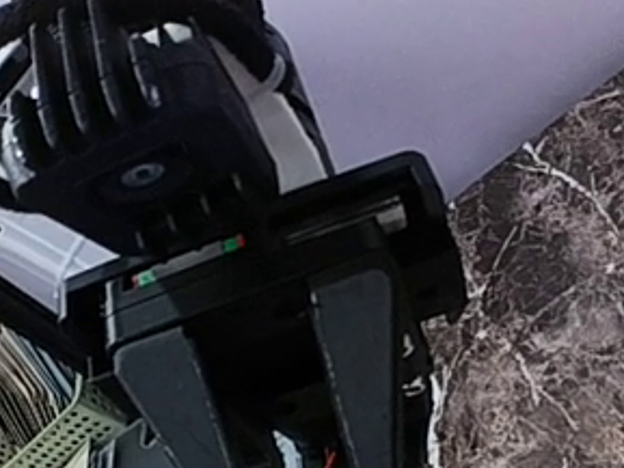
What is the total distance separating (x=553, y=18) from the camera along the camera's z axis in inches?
23.63

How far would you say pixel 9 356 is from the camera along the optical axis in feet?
2.971

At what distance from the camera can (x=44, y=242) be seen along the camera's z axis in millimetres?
458

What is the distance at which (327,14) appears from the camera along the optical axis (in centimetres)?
59.1

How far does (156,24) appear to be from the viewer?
111 mm

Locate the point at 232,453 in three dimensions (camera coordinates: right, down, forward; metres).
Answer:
(-0.018, 0.048, 0.157)

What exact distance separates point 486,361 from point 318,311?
35.6 cm

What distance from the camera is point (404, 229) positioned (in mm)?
182

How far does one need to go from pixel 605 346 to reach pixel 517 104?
281mm

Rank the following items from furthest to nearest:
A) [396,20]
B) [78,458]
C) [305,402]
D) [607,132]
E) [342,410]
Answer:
[78,458]
[396,20]
[607,132]
[305,402]
[342,410]

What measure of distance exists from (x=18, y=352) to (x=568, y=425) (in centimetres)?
71.7

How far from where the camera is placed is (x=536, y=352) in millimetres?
465

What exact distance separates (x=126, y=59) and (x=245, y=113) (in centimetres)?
2.5

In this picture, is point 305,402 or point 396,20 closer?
point 305,402

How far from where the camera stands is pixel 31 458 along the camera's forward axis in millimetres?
816

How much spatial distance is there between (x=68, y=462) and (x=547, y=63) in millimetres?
686

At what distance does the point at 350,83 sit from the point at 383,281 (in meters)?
0.481

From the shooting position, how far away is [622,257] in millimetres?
462

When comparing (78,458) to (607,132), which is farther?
(78,458)

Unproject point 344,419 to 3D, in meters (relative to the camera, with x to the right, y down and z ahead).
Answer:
(0.007, 0.040, 0.155)

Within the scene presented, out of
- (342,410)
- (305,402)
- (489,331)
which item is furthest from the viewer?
(489,331)

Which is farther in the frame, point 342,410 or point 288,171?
point 288,171

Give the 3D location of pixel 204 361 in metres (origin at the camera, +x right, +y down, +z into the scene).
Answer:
(-0.025, 0.029, 0.168)
